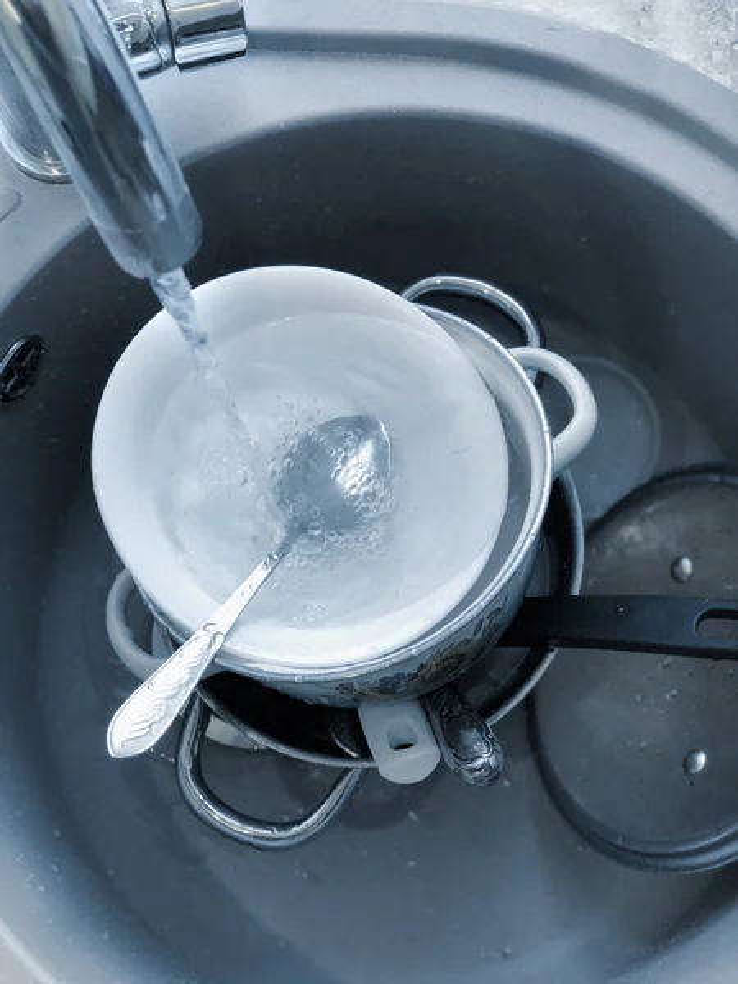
hey which is further back, point (81,671) or the pot handle near (232,815)
Answer: Point (81,671)
whats closer to the camera the white ceramic bowl near (138,461) or point (617,810)
Answer: The white ceramic bowl near (138,461)
Which is nearest the camera out of point (156,207) and the metal spoon?
Answer: Point (156,207)
Give me the depth of the decorated spoon handle near (182,671). In cm, please.
Answer: About 57.2 cm
